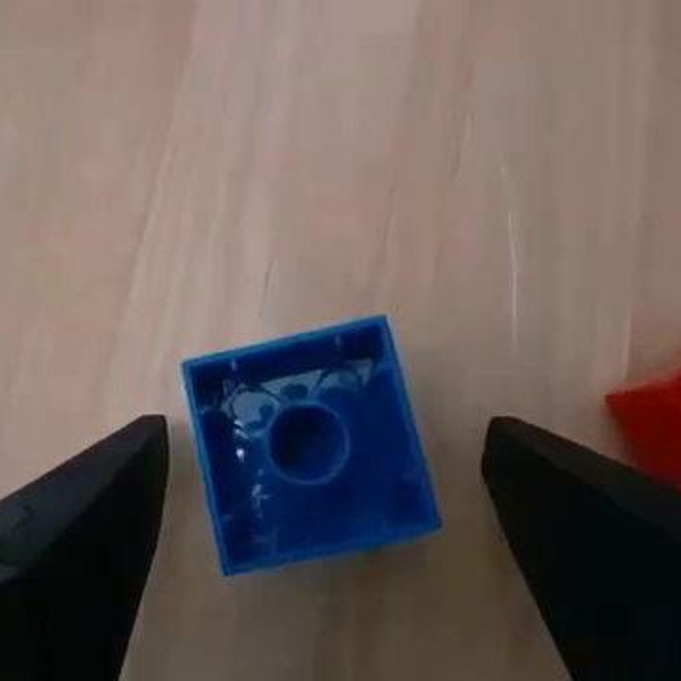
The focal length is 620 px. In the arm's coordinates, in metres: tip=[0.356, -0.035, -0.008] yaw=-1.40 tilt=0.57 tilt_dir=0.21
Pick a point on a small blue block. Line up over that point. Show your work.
Small blue block: at (309, 441)
Going straight down, the gripper lands at: (326, 453)
Error right in the image ≈ -0.004 m
Error up in the image ≈ 0.002 m
Image right, in the arm's axes = (cos(yaw), sin(yaw)) = (cos(-1.40), sin(-1.40)) = (0.170, -0.985)
Image up, in the arm's axes = (-sin(yaw), cos(yaw)) = (0.985, 0.170)
Move = error right * image right + error up * image up = -0.004 * (0.170, -0.985) + 0.002 * (0.985, 0.170) = (0.001, 0.004) m
Goal = tip + move = (0.356, -0.035) + (0.001, 0.004) = (0.357, -0.031) m
Length of the move = sqrt(0.001^2 + 0.004^2) = 0.004 m
Already lined up (within 0.02 m)? 0.004 < 0.02, so yes
